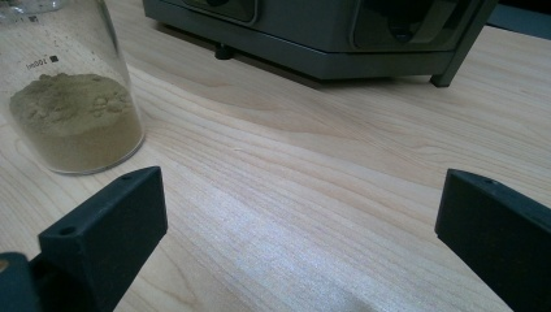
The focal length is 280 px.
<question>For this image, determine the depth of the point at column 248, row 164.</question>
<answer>7 in</answer>
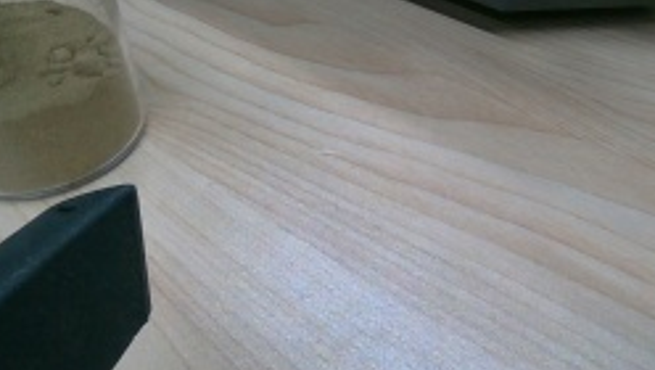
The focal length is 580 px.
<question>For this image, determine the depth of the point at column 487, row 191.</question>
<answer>7 in</answer>
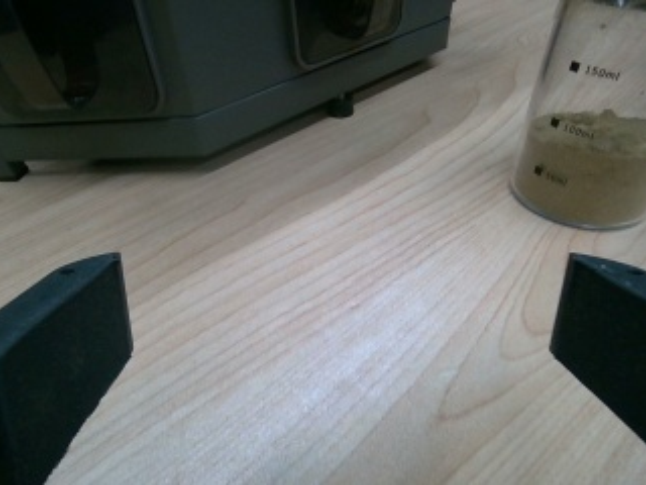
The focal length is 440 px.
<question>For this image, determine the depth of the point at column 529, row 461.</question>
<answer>3 in</answer>
